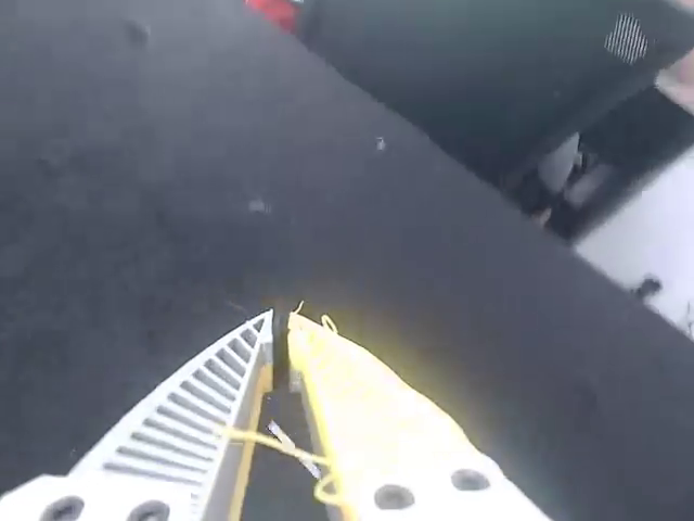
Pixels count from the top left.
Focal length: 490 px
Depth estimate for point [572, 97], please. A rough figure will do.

27 in, roughly.

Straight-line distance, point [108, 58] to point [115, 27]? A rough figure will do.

Roughly 2 in in a straight line.

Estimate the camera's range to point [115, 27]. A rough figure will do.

It's about 17 in away.

